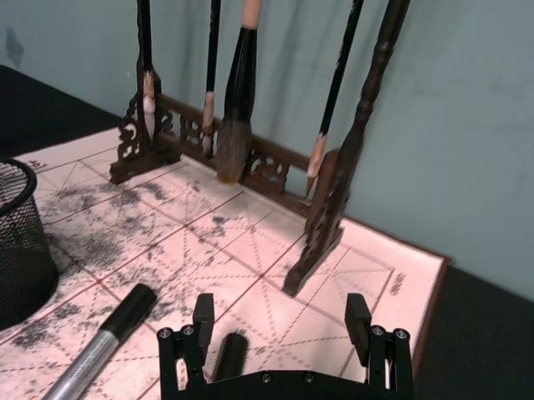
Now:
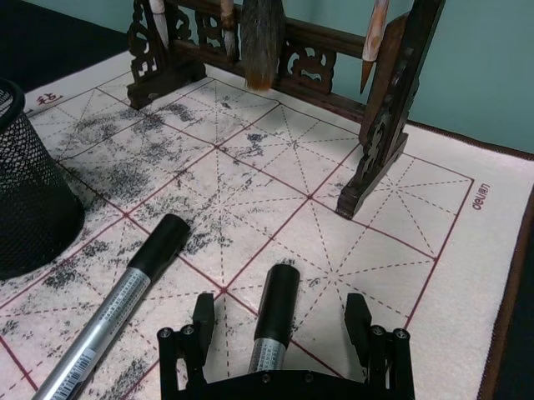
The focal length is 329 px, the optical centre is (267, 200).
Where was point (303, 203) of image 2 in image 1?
[255, 281]
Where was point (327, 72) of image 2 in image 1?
[281, 177]
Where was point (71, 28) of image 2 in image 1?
[60, 102]
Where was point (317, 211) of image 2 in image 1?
[267, 288]
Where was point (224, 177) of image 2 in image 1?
[189, 253]
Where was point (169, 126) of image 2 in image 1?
[144, 202]
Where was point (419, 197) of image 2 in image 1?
[349, 282]
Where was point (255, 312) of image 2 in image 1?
[209, 374]
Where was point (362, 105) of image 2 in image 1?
[307, 206]
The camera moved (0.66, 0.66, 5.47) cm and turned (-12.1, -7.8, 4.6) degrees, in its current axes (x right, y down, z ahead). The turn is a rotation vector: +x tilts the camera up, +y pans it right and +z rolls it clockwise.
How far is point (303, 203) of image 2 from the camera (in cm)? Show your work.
Same point in image 1: (255, 281)
Lens distortion: small
Corrected for the turn = (255, 281) rotated by (12.1, 7.8, -4.6) degrees = (303, 209)
Shift in y = 209 − 203 = 6 px, too small to triangulate
Estimated depth ≈ 25.5 cm
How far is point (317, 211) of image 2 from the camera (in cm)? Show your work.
Same point in image 1: (267, 288)
Lens distortion: small
Corrected for the turn = (267, 288) rotated by (12.1, 7.8, -4.6) degrees = (316, 215)
Shift in y = 215 − 211 = 4 px, too small to triangulate
Estimated depth ≈ 25.0 cm
